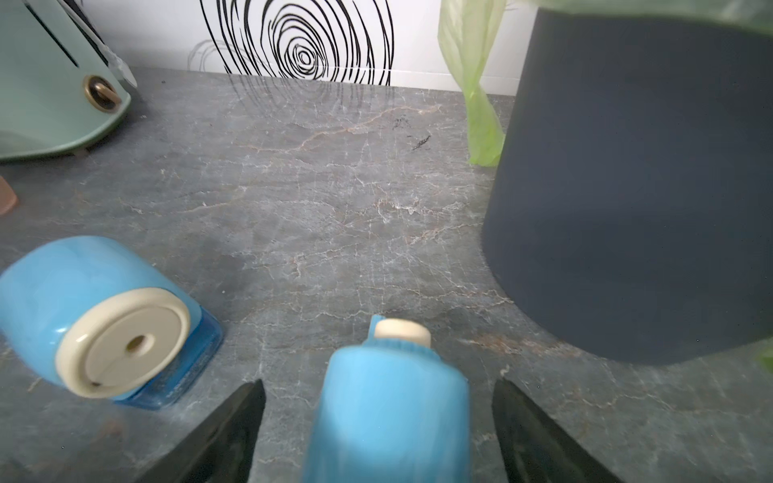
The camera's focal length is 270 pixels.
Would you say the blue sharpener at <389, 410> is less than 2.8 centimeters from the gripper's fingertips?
yes

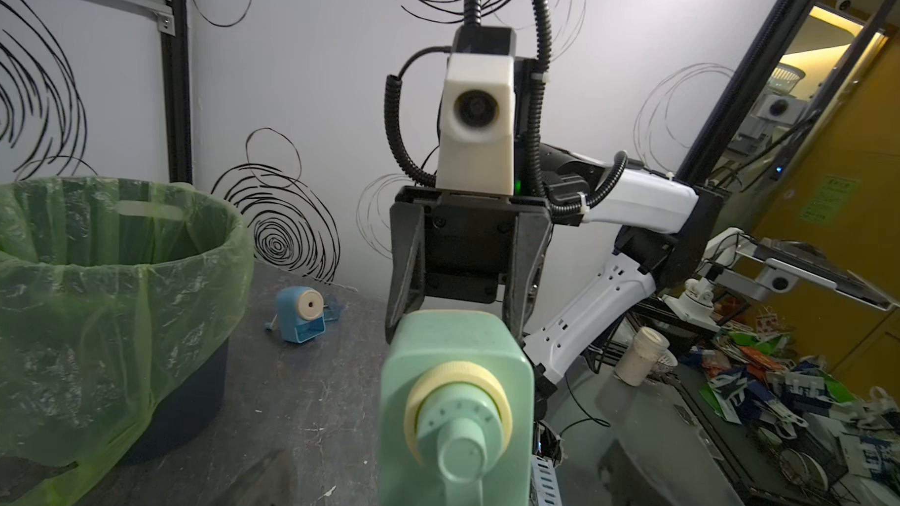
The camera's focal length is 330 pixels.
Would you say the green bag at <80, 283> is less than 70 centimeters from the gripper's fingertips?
yes

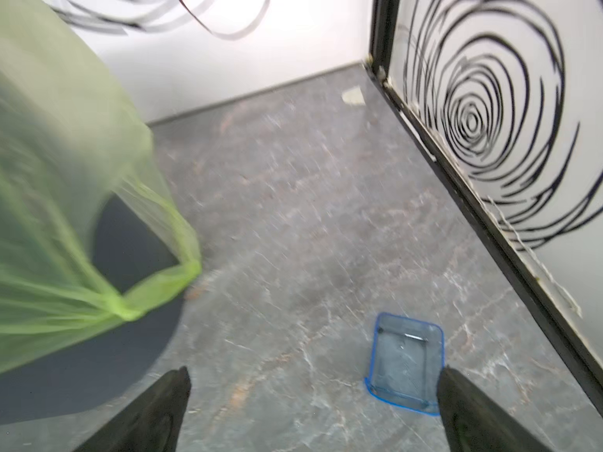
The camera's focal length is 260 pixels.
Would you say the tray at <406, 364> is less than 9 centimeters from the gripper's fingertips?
no

